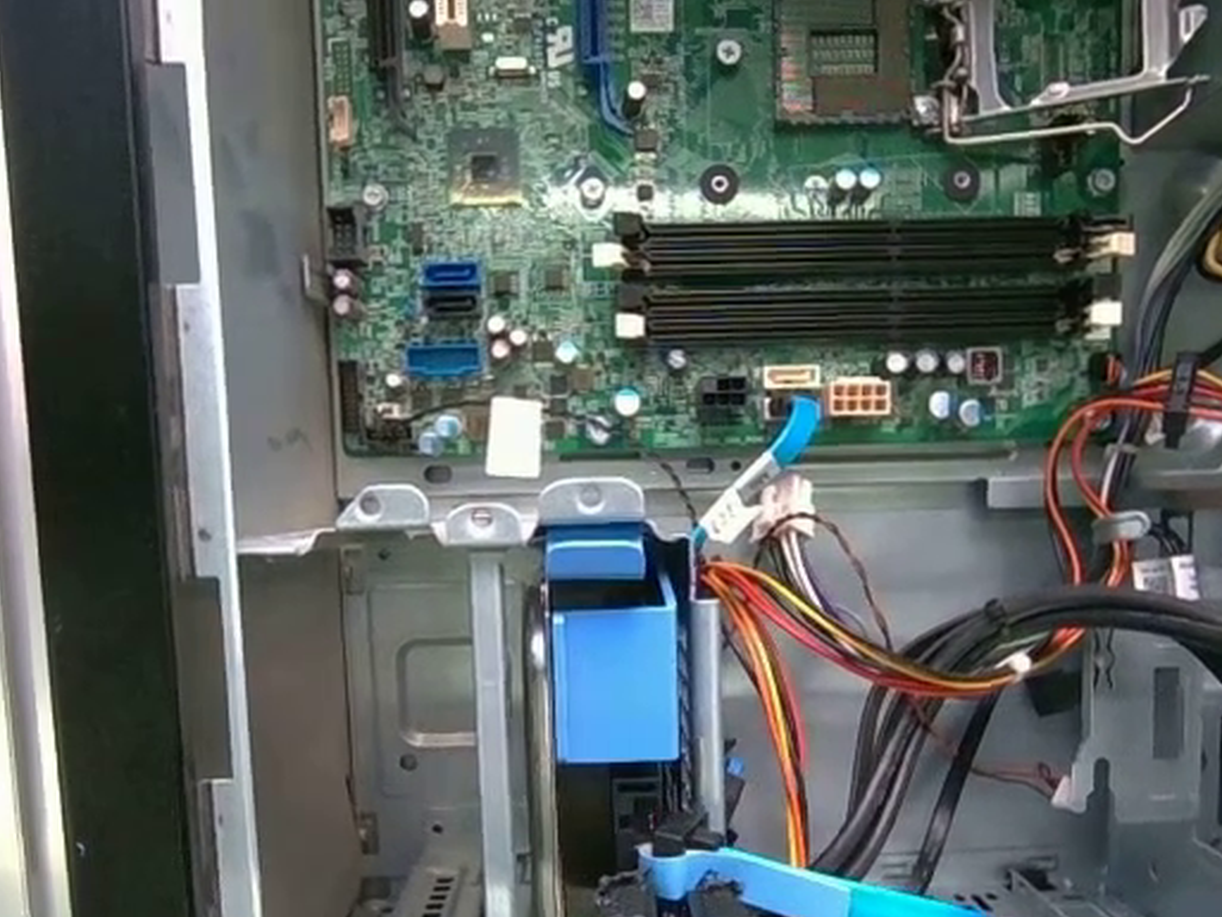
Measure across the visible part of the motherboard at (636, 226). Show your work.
Physical span: about 23.7 cm
Endpoints: (327, 226), (1120, 226)
Span in pixels = 1120 - 327 = 793 px
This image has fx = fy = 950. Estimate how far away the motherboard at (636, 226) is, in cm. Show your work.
Distance = focal length * physical span / span in pixels = 950 * 23.7 / 793 = 28.4 cm
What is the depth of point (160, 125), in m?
0.138
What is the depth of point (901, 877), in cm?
31.8
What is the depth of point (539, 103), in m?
0.286
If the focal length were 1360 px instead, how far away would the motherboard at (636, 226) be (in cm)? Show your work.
Distance = focal length * physical span / span in pixels = 1360 * 23.7 / 793 = 40.6 cm
